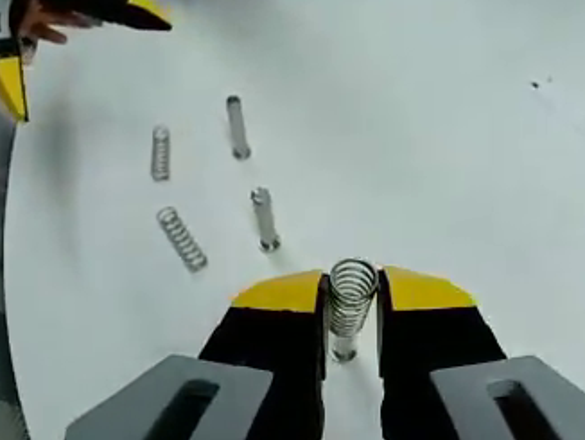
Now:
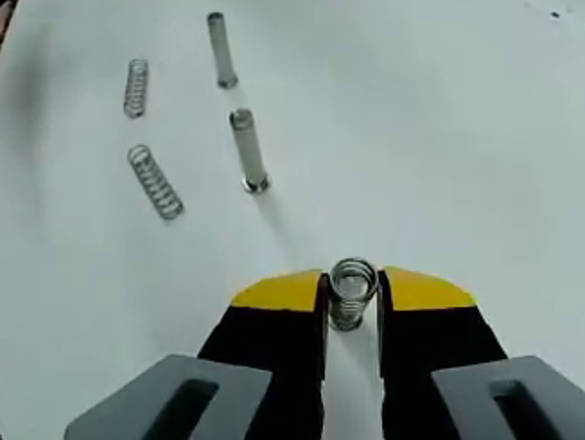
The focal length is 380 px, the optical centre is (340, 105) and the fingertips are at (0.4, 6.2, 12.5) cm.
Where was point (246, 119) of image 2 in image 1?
[264, 196]
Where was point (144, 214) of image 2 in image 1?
[172, 267]
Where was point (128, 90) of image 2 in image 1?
[153, 155]
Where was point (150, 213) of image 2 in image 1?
[178, 265]
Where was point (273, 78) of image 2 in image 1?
[282, 144]
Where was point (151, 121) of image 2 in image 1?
[174, 183]
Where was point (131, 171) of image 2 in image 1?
[160, 229]
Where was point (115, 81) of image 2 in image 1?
[141, 146]
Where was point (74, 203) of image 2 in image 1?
[108, 255]
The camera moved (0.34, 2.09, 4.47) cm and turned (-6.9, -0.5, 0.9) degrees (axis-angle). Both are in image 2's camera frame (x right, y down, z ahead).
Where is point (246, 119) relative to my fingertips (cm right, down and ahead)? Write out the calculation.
In image 1: (264, 196)
Lens distortion: too large to triangulate
Depth by eye ≈ 17.2 cm
Right of the camera = (x − centre x) × depth ÷ focal length = (246 − 340) × 17.2 ÷ 380 = -4.3 cm
Down from the camera = (y − centre y) × depth ÷ focal length = (119 − 105) × 17.2 ÷ 380 = 0.6 cm
Offset = (right, down, depth) − fingertips = (-4.3, 0.6, 17.2) − (0.4, 6.2, 12.5) = (-4.7, -5.6, 4.7) cm
Between the fingers? no
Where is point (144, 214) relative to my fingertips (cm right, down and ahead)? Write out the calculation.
In image 1: (172, 267)
Lens distortion: significant, but it mostly cancels in the depth
With the camera's turn undone = (172, 267) rotated by (6.9, 0.5, -0.9) degrees = (185, 217)
Parallax in x = 185 − 144 = 41 px
Pixels from centre = 185 − 340 = -155 px
Depth = (focal length × move right − pixels from centre × move ahead) ÷ parallax = (380 × 0.34 − (-155) × 4.47) ÷ 41 = (129.2 − (-692.85)) ÷ 41 = 822.05 ÷ 41 = 20.0 cm
Right of the camera ≈ -11.8 cm
Down from the camera ≈ 6.6 cm
Offset = (right, down, depth) − fingertips = (-11.8, 6.6, 20.0) − (0.4, 6.2, 12.5) = (-12.2, 0.4, 7.5) cm
Between the fingers? no
